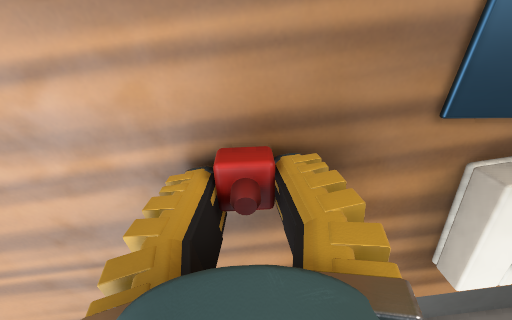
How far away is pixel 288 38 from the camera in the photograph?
95 mm

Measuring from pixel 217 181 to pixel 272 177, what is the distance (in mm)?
26

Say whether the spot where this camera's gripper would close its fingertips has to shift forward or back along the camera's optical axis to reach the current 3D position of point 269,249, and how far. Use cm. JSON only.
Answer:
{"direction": "forward", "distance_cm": 4.3}

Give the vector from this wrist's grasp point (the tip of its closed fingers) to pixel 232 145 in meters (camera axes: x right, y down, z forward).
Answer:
(-0.008, -0.027, 0.002)

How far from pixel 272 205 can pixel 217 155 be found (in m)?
0.037

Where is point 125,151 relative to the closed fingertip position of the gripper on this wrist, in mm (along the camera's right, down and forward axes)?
(-65, -24, 1)

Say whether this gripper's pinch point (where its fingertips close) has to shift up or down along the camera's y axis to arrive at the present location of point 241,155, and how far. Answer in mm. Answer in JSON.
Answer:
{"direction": "up", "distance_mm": 21}

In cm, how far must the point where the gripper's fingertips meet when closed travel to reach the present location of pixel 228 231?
4.6

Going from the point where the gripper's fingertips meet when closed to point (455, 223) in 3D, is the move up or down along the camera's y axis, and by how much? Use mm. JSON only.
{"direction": "down", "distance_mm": 22}

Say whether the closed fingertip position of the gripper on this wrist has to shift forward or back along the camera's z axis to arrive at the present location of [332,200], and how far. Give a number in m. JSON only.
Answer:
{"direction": "back", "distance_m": 0.037}

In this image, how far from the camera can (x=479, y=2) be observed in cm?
9.2

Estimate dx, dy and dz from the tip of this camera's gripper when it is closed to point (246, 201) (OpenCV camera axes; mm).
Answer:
(0, -1, -21)

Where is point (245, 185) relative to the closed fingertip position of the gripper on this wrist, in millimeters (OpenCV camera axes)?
(-1, -8, -18)

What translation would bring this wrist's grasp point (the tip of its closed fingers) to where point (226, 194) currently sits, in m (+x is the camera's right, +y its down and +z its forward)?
(-0.010, -0.002, -0.009)

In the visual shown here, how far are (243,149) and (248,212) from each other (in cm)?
3.2

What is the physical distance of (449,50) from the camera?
10.0 cm

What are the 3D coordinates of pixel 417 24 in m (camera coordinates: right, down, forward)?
(0.068, -0.057, 0.095)

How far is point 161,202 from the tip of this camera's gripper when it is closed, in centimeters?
4.2

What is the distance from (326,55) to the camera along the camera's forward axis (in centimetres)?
9.9

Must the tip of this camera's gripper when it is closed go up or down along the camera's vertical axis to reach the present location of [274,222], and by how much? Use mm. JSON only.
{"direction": "down", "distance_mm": 22}
